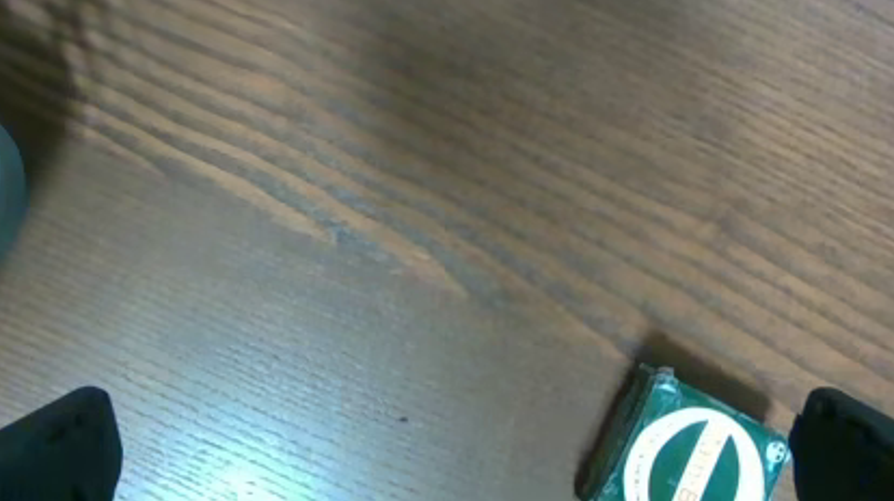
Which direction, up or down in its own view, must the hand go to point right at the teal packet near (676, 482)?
down
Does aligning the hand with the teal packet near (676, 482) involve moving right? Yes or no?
yes
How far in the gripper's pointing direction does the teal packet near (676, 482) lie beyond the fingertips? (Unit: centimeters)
11.8
